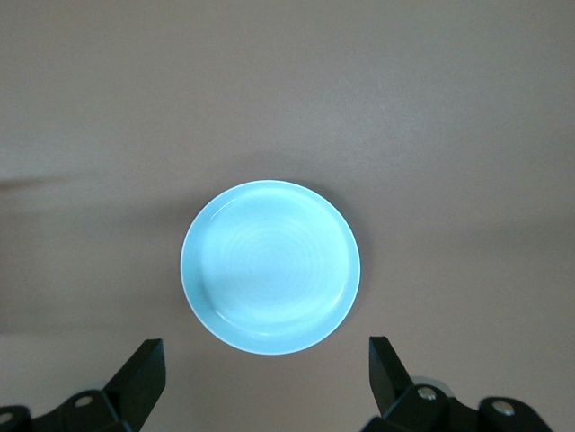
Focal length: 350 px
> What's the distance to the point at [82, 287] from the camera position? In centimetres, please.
39.4 centimetres.
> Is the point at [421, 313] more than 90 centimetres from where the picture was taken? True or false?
False.
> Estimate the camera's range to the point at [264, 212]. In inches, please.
14.6 inches.
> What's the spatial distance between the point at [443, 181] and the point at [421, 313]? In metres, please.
0.147 metres.
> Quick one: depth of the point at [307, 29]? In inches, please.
13.5 inches.
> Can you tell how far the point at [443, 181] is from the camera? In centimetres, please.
36.1 centimetres.
